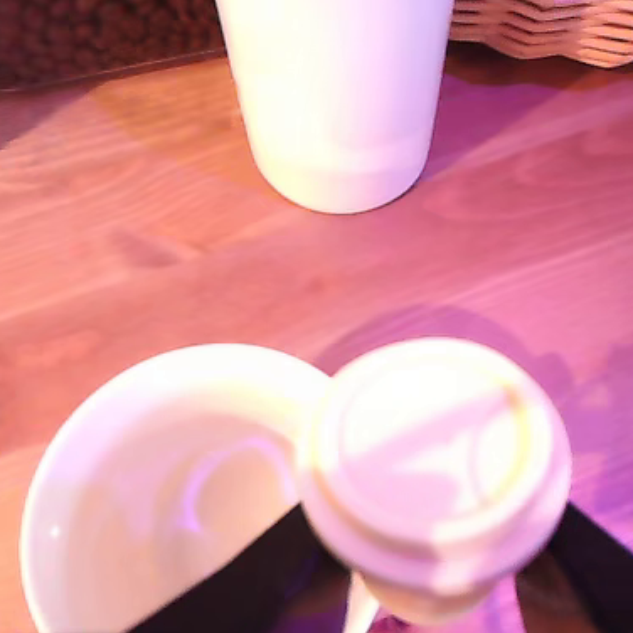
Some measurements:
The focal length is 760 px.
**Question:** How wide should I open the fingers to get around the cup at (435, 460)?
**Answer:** 32 mm

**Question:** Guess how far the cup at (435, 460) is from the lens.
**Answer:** 91 mm

